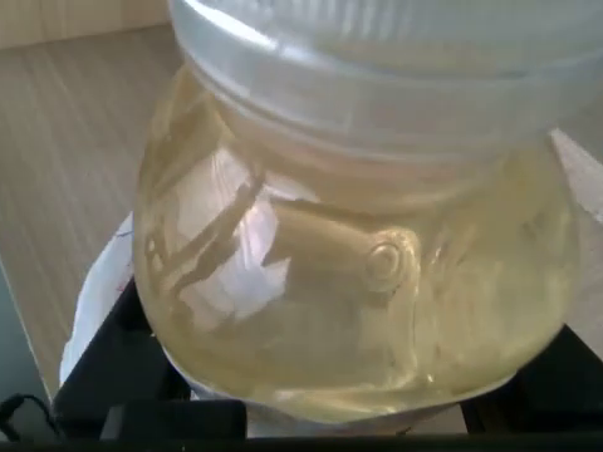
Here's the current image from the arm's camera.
| nearer to lens (the spot at x=16, y=265 / the spot at x=94, y=86) | spot at x=16, y=265 |
| depth at the spot at x=6, y=255 (cm) | 38.6 |
| depth at the spot at x=81, y=156 (cm) | 47.3 |
